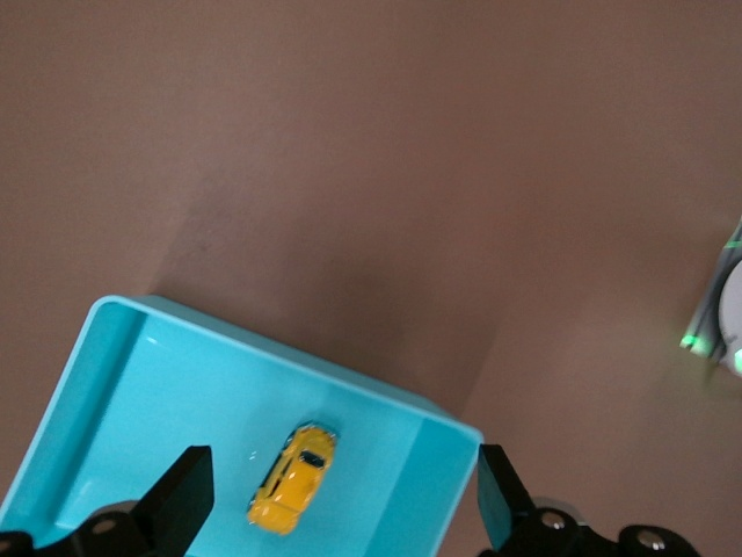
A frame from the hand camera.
side-to-side offset of the teal bin at pixel (117, 348) from fingertips
Measure in m. Number only. Use signs: + is right.
-0.208
How far ahead of your fingertips is the teal bin at pixel (117, 348), counting only the way the gripper faces, in m? Number only.
0.213
